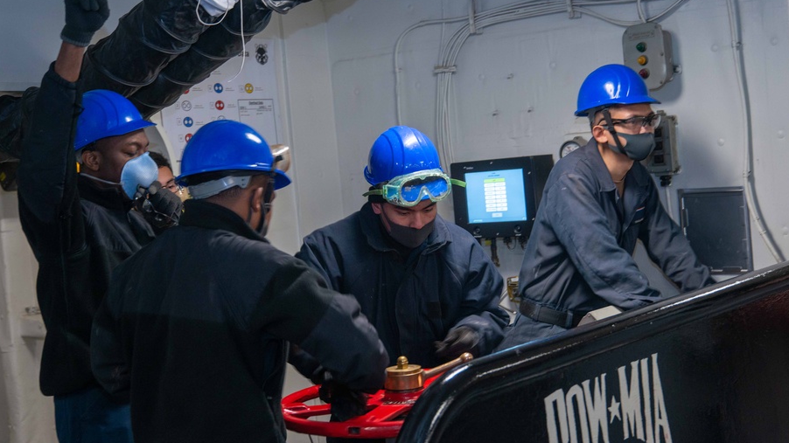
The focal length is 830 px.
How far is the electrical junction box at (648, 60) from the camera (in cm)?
399.2
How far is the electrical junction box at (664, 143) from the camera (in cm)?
398.2
